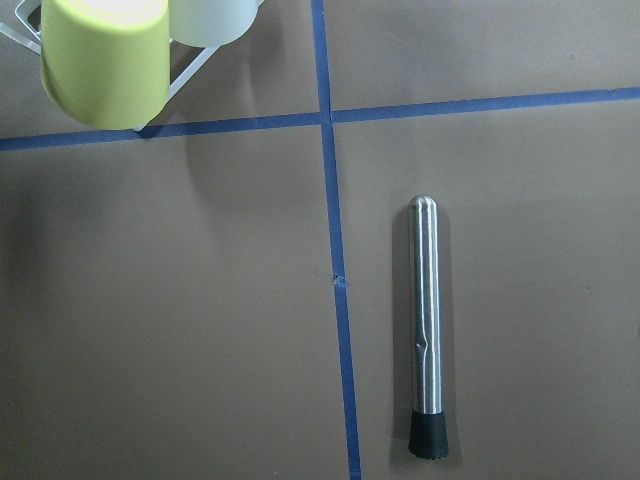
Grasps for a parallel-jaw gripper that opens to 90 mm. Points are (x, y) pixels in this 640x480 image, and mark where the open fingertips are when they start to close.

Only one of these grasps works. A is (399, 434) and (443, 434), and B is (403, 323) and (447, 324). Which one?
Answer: B

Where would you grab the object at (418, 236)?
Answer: [[397, 325], [452, 325]]

